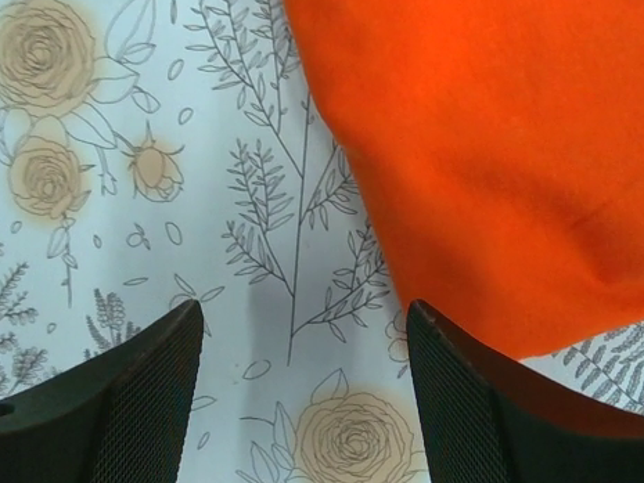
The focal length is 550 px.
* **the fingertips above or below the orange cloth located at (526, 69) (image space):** Below.
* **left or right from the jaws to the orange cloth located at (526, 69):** Right.
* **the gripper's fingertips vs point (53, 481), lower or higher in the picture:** Higher.
